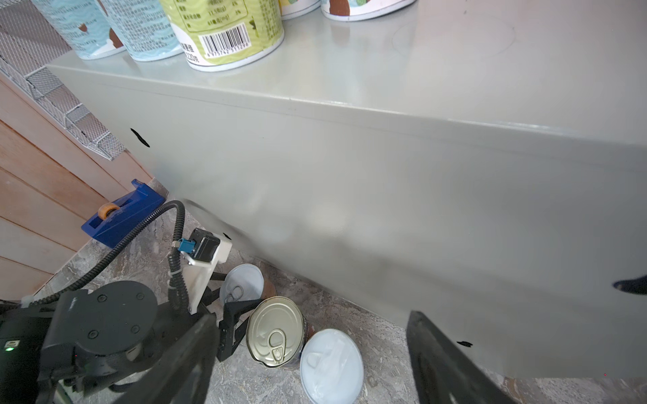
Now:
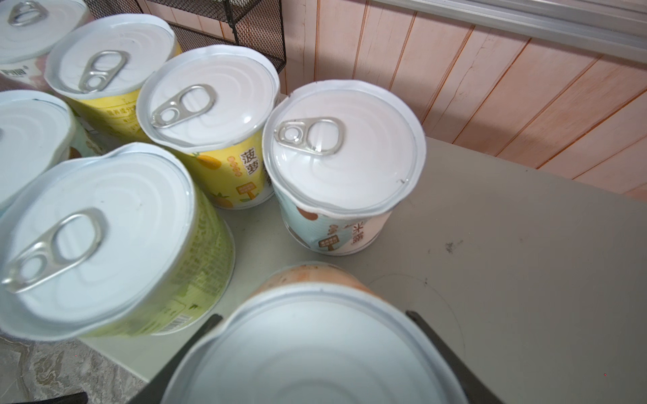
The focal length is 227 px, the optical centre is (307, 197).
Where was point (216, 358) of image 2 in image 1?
moved
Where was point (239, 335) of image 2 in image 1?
moved
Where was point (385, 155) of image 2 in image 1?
out of view
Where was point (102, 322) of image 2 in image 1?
out of view
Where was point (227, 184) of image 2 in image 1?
out of view
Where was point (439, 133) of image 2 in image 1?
hidden
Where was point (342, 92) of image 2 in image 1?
out of view
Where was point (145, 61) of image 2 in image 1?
out of view
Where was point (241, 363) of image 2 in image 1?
moved
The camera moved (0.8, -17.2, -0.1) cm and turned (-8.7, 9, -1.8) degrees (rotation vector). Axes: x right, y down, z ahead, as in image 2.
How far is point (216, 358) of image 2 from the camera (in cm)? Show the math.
Same point in image 1: it moved, so can't triangulate
Estimated depth: about 5.6 cm
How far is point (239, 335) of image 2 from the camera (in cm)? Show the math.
Same point in image 1: it moved, so can't triangulate
Estimated depth: about 5.7 cm
